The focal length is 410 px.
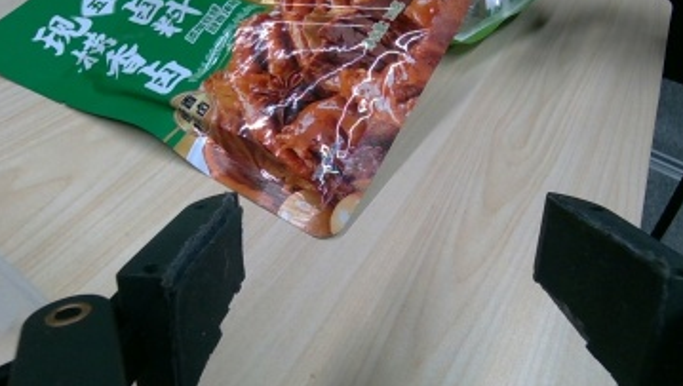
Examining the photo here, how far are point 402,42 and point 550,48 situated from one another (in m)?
0.15

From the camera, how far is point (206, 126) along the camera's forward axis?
0.659 ft

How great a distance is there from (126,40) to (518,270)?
0.23 m

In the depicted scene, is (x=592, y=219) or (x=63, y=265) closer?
(x=592, y=219)

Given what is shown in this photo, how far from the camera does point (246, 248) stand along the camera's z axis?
0.17 metres

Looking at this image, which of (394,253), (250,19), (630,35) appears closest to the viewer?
(394,253)

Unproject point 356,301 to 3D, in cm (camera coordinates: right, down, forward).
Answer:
(0.6, 4.3, 16.3)

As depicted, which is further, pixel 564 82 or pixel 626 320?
pixel 564 82

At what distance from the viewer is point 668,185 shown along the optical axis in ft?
3.55

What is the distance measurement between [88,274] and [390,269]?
0.390 feet

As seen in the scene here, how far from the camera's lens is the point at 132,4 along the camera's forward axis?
243mm

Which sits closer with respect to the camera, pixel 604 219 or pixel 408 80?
pixel 604 219

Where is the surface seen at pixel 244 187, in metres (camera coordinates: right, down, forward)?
(-0.044, -0.003, 0.192)

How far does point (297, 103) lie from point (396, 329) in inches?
4.47

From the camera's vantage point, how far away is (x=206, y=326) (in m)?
0.08

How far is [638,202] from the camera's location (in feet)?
0.68

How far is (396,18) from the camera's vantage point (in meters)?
0.22

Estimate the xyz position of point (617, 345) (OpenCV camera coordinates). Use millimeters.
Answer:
(52, 29, 75)

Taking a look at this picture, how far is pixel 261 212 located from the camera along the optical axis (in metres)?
0.19

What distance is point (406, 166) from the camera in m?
0.21

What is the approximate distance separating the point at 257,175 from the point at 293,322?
71 millimetres

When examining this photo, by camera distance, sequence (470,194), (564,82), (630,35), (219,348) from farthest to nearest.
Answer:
(630,35), (564,82), (470,194), (219,348)

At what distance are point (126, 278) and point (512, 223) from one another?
0.17 m
